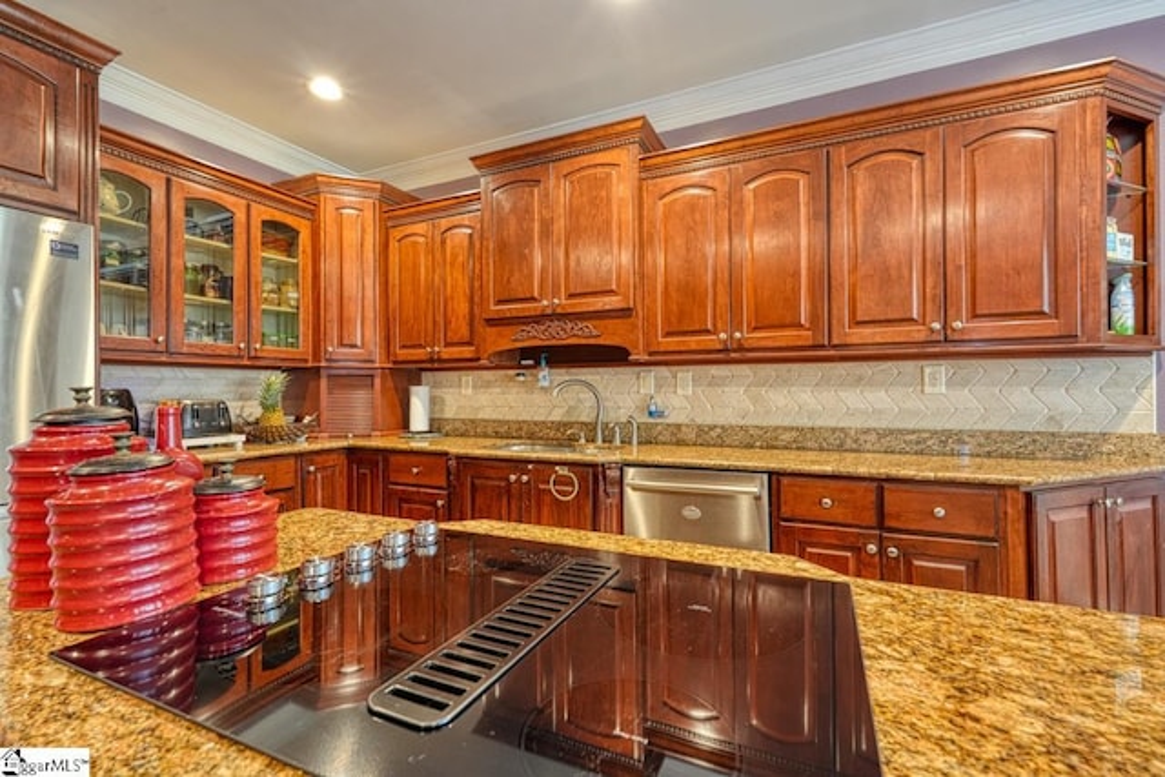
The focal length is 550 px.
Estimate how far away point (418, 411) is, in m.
3.656
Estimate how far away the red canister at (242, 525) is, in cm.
87.9
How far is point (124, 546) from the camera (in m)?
0.688
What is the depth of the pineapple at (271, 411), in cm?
316.8
